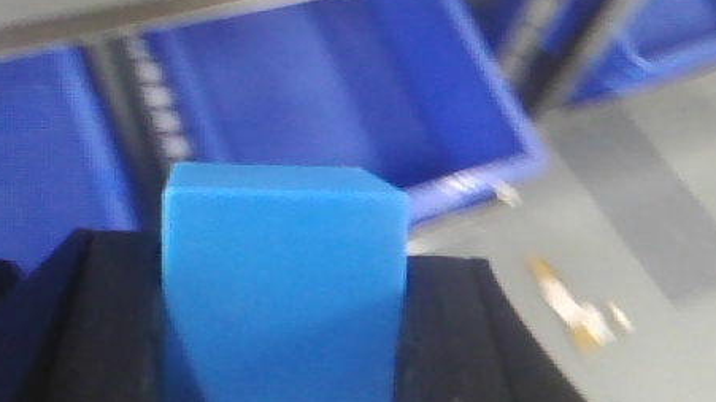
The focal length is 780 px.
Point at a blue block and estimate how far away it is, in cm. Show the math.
Location: (284, 256)
Edge pixels: (165, 296), (402, 296)
Size in pixels = 402 - 165 = 237 px
True size ≈ 3.2 cm
Distance from the camera = focal length × true size / size in pixels = 780 × 3.2 / 237 = 10.5 cm
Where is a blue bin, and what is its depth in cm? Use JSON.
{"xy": [380, 81], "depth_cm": 103.7}
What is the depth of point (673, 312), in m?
1.300
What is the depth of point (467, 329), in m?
0.095
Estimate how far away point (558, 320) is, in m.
1.328
